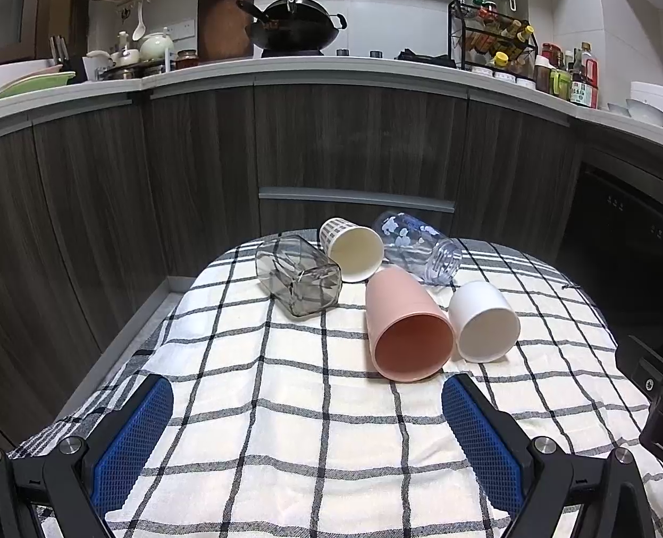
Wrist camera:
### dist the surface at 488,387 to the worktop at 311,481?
18.4 centimeters.

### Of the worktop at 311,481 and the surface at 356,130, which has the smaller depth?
The worktop at 311,481.

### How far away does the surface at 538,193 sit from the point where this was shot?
84.4 centimeters.

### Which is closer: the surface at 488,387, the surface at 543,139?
The surface at 488,387.

